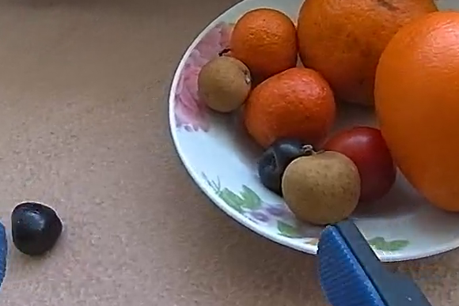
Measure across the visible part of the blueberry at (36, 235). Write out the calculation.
Real span ~ 2.4 cm
Endpoints: (36, 202), (36, 255)
Span in pixels = 255 - 202 = 53 px
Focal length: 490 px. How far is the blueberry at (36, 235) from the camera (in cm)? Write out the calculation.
Distance from the camera = focal length * real span / span in pixels = 490 * 2.4 / 53 = 22.2 cm
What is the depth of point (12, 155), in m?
0.27
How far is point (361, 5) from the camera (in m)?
0.20
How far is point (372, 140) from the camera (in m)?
0.18
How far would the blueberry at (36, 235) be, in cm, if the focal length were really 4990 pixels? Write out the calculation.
Distance from the camera = focal length * real span / span in pixels = 4990 * 2.4 / 53 = 226.0 cm
